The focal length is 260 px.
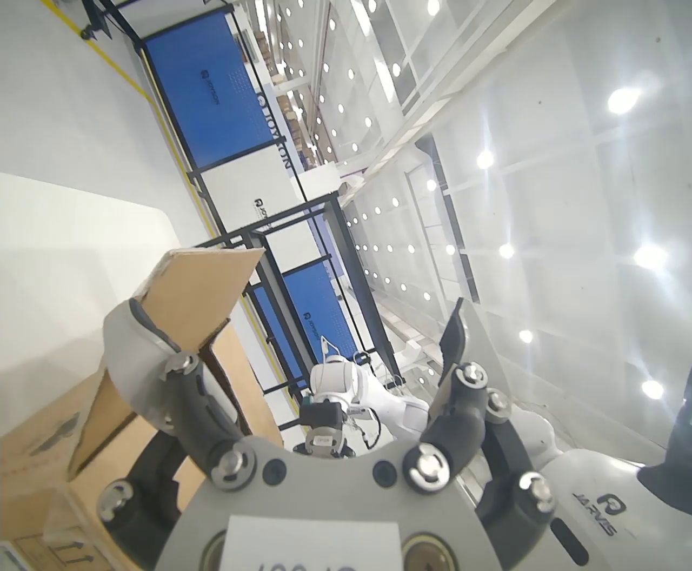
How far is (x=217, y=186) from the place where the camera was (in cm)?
282.5

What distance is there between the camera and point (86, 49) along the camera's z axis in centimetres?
158.5

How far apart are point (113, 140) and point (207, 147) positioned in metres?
1.249

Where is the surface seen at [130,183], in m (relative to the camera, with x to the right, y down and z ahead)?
(-1.345, -0.721, 1.670)

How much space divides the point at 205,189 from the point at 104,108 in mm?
1208

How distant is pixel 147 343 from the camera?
0.276 ft

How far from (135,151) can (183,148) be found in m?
0.979

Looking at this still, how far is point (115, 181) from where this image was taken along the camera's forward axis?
4.948 feet

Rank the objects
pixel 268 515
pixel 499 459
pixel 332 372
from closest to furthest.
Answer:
pixel 268 515
pixel 499 459
pixel 332 372

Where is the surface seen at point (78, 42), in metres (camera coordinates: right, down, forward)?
(-1.730, -1.698, 1.501)

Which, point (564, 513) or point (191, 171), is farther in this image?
point (191, 171)

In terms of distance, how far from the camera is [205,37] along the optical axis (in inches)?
101.14

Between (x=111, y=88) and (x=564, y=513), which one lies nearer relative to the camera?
(x=564, y=513)

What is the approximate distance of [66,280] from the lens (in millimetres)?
315

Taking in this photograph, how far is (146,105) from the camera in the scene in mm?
2381

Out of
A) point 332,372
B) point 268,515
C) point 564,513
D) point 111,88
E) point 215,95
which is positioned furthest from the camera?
point 215,95

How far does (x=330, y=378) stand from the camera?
562 mm

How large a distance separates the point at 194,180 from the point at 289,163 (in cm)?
105.3

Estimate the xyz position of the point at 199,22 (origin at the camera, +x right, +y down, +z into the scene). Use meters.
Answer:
(-1.407, -2.878, 2.540)

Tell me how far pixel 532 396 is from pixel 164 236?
6793mm

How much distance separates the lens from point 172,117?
267.3 cm
